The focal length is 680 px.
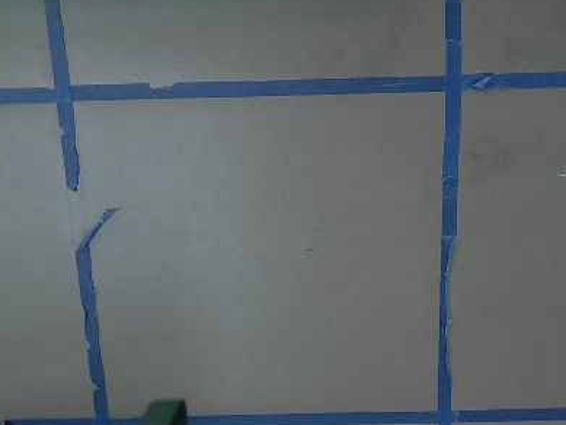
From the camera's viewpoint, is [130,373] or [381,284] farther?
[130,373]

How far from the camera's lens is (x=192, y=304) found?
0.47m

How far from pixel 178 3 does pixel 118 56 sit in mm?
50

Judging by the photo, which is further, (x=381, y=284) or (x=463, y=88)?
(x=381, y=284)

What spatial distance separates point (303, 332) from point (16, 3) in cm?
27.9

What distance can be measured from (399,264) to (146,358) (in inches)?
7.44

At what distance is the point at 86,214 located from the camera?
456 mm

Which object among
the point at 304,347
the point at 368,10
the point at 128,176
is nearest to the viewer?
the point at 368,10

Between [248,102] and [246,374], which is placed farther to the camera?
[246,374]

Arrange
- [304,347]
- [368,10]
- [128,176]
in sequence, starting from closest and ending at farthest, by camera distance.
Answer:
[368,10]
[128,176]
[304,347]

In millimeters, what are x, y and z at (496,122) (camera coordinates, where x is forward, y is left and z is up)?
(416, -135, 56)

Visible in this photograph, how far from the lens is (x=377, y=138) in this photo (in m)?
0.42

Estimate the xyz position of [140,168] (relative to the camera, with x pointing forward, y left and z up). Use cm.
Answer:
(44.3, 9.1, 2.9)

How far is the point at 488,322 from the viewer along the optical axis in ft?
1.51

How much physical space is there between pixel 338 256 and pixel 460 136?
4.47 inches

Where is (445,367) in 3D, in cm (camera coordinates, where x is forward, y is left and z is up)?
(47.5, -11.5, -10.9)

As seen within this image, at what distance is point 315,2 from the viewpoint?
1.314 ft

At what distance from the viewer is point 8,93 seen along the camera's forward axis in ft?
1.42

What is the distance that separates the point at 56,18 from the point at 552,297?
368 mm

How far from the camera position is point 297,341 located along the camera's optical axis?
0.48 meters

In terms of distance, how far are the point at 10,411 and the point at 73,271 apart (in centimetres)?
12.2

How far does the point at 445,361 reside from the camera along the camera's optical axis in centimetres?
47.4

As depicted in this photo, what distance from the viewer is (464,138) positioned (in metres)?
0.42
